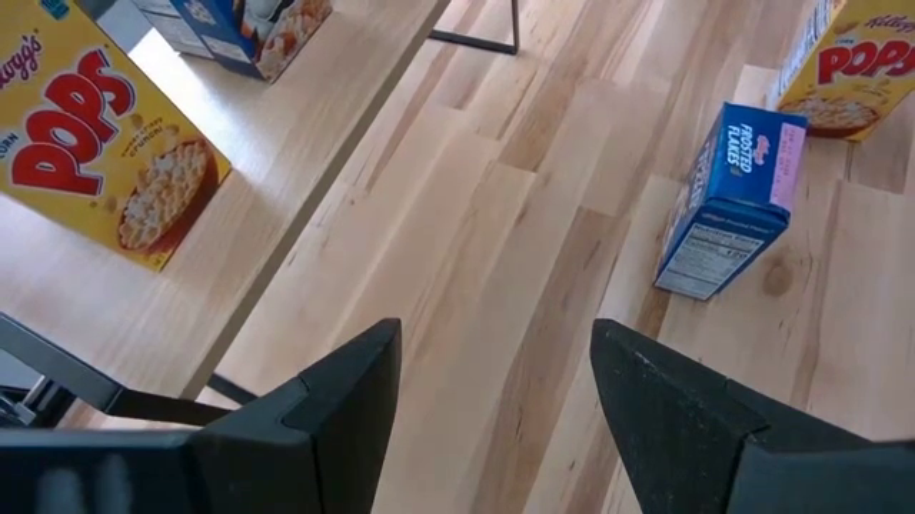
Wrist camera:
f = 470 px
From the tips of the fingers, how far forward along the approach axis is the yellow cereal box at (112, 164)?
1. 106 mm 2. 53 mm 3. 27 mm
1
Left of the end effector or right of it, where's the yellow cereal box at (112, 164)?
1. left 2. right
1
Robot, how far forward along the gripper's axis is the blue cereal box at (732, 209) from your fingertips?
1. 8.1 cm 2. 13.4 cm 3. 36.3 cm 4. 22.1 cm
2
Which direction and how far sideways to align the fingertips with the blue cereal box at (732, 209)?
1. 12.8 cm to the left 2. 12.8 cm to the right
2
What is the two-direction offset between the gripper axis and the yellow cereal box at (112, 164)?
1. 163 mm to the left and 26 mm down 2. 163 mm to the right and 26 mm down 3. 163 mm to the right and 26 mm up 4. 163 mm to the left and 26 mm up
4
